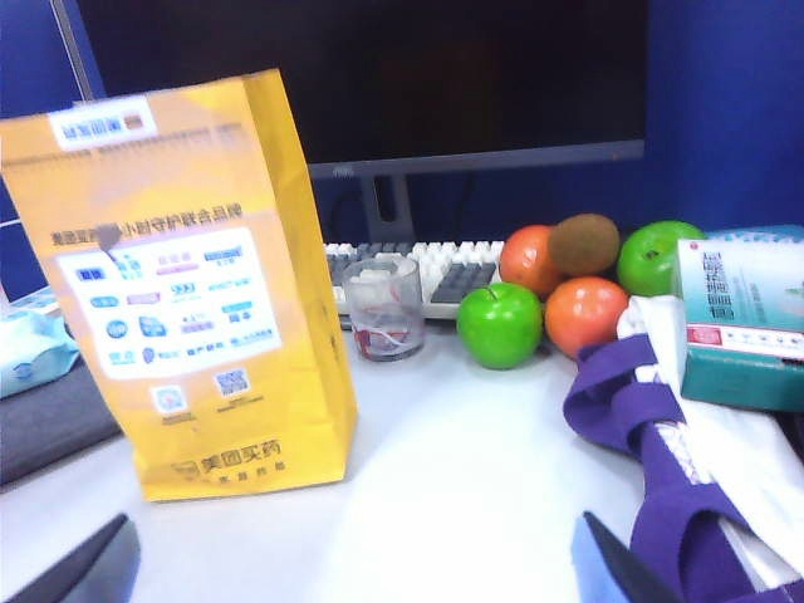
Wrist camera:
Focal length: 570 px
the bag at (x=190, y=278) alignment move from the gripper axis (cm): 13 left, 9 down
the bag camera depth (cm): 34
